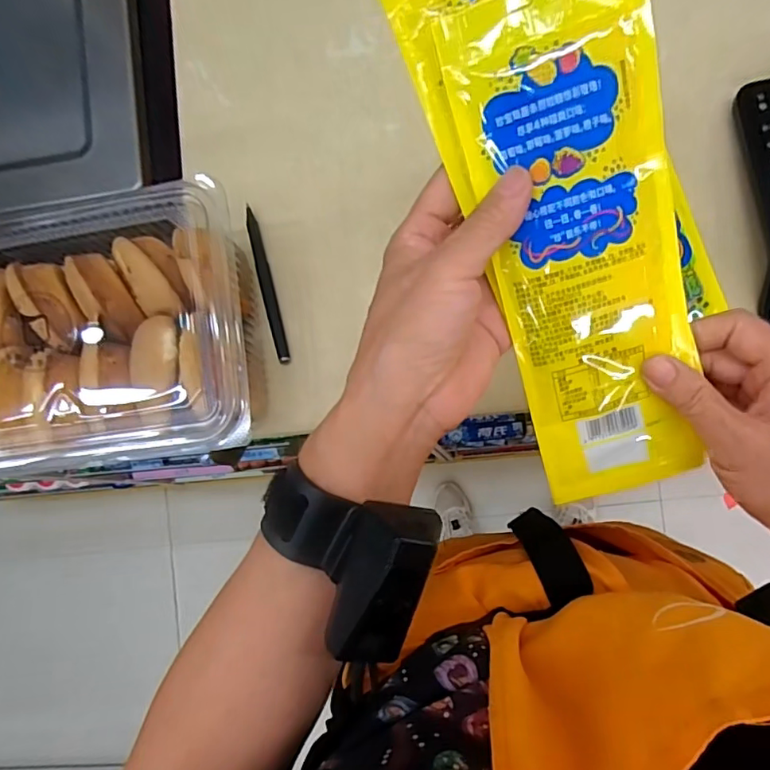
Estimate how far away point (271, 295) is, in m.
0.425
